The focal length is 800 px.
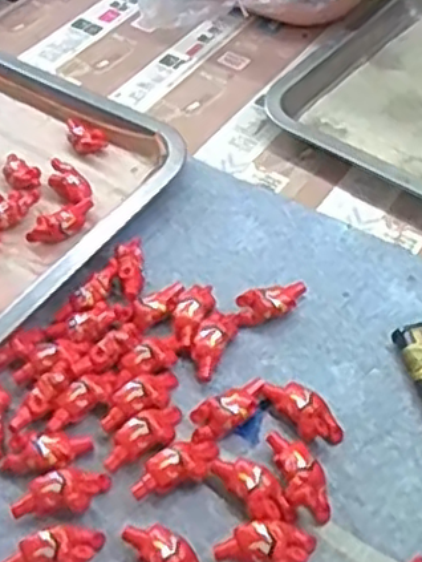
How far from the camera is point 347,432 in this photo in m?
0.399

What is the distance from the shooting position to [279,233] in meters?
0.481

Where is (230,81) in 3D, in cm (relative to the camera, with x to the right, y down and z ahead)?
(1.4, -14.8, 58.0)

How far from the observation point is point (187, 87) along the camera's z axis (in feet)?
1.897

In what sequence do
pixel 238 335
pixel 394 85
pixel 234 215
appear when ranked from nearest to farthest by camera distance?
1. pixel 238 335
2. pixel 234 215
3. pixel 394 85

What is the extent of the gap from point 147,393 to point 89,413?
0.030m

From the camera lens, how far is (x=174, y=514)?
0.387 m

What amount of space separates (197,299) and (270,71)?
222 mm

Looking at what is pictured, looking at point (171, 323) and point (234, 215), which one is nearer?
point (171, 323)

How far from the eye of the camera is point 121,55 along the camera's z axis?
24.23 inches

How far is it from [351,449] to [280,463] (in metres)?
0.037

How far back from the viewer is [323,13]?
1.923 ft

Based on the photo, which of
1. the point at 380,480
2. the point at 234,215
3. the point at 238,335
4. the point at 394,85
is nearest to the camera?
the point at 380,480

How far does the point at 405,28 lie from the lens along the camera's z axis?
0.592 m

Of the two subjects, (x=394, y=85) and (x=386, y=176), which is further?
(x=394, y=85)

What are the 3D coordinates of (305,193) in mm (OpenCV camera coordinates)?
(60, -56, 501)

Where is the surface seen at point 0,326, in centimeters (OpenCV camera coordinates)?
(-10.9, 2.1, 43.4)

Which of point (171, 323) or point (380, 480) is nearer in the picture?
point (380, 480)

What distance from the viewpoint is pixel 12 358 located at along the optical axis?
0.436 m

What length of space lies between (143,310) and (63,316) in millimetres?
45

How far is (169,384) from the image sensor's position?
0.421m

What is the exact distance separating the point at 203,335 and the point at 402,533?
0.132 m

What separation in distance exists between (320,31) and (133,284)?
280mm
